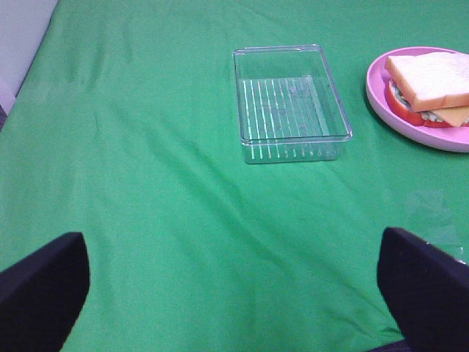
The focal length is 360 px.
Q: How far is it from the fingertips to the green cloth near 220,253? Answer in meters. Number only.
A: 0.27
